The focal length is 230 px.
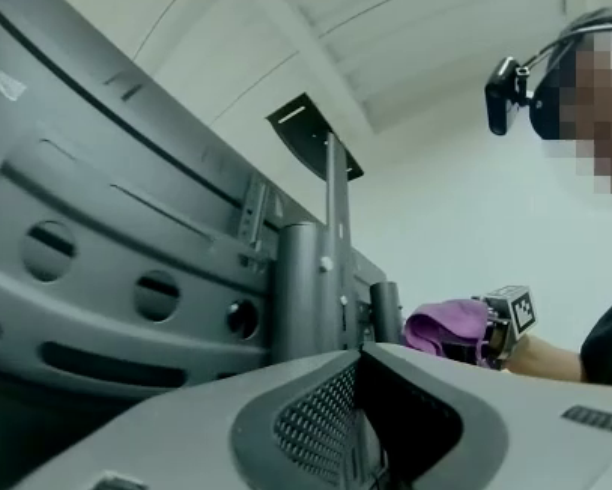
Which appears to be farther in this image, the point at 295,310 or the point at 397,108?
the point at 397,108

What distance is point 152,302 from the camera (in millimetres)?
141

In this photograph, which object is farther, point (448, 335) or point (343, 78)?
point (343, 78)

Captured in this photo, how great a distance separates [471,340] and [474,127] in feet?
4.043

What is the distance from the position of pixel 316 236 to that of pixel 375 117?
1565mm

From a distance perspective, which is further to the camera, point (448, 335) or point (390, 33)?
point (390, 33)

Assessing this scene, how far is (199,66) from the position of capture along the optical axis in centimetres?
115.9

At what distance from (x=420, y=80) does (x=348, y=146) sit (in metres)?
0.656

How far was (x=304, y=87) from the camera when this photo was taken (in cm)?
127.6

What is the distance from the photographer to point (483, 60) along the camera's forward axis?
0.881m

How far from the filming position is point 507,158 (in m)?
0.760

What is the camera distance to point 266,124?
1528mm

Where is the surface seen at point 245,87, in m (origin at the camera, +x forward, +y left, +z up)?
(1.291, 0.421, 0.985)

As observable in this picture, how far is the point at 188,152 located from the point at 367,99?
4.698 feet

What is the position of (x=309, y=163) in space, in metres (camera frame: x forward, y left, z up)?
(0.525, -0.003, 0.194)

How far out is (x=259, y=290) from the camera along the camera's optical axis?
194 millimetres

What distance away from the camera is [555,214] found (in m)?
0.572

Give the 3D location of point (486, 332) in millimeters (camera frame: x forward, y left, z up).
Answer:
(250, -252, -132)

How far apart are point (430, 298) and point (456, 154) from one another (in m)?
0.754

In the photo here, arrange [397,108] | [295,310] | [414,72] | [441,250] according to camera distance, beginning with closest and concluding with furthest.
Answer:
[295,310]
[441,250]
[414,72]
[397,108]

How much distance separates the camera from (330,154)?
390 millimetres

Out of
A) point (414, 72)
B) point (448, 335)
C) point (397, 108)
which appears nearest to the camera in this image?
point (448, 335)

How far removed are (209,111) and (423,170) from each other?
4.789 feet
